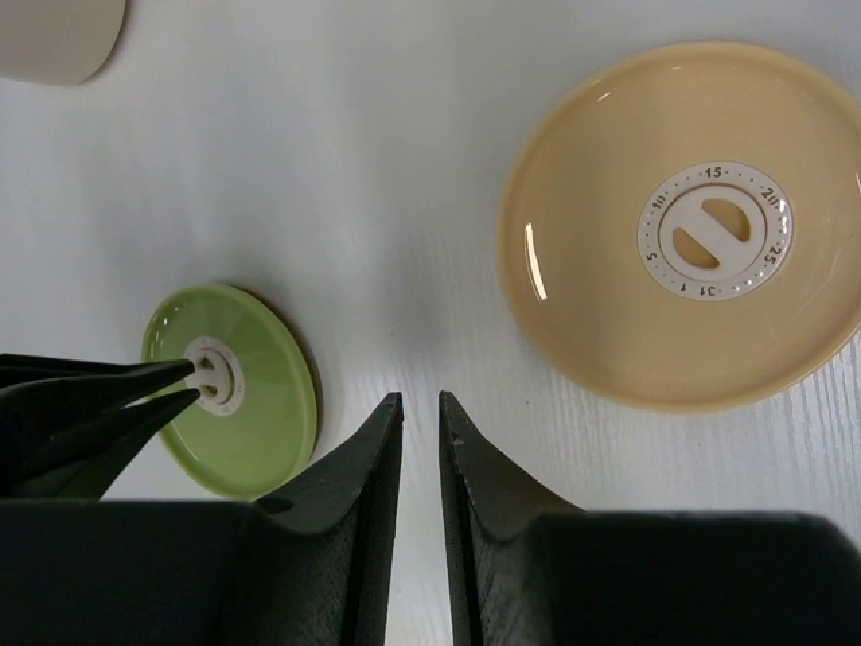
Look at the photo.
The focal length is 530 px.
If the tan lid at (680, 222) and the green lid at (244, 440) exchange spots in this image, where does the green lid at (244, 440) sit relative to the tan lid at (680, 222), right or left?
Right.
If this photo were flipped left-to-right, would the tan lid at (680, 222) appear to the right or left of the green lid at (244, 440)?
Left.
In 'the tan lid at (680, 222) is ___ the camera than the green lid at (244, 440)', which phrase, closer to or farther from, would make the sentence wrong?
Farther from.
